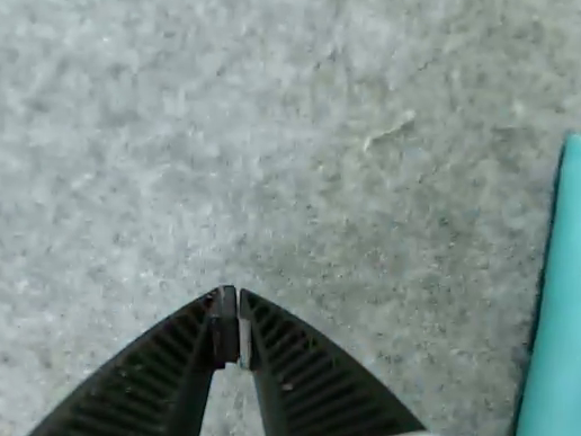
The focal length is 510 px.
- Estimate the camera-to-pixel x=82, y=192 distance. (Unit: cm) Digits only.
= 15.6
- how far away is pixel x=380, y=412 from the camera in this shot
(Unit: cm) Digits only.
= 8.7
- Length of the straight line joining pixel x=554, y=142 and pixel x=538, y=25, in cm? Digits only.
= 3.9
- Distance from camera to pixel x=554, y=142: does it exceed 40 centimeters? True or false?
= false
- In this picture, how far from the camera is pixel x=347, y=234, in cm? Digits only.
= 16.9
